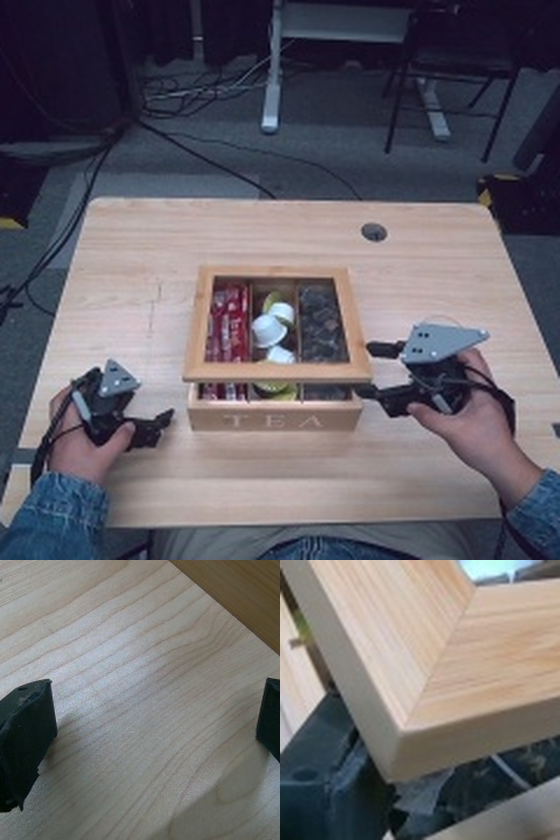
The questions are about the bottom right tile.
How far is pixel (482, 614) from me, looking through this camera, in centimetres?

9.0

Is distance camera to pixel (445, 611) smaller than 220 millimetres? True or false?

True

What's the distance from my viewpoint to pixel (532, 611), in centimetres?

9.2

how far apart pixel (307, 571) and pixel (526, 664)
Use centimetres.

3.8

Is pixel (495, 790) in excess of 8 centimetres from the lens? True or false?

True

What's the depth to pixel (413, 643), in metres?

0.084

